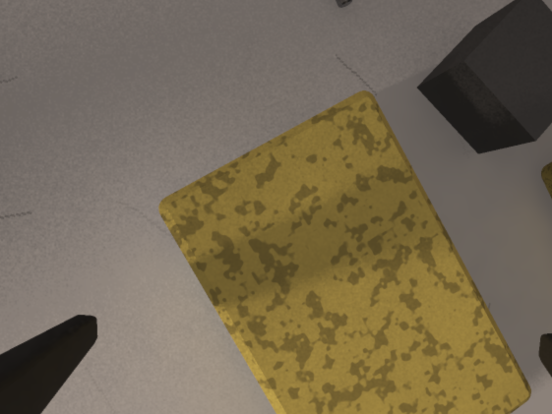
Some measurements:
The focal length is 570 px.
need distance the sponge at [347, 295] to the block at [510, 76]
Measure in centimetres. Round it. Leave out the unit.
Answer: 7
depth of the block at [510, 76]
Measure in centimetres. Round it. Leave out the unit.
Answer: 15
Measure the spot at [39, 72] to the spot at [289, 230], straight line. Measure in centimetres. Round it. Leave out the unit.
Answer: 8
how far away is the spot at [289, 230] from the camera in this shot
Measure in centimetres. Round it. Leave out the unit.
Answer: 13
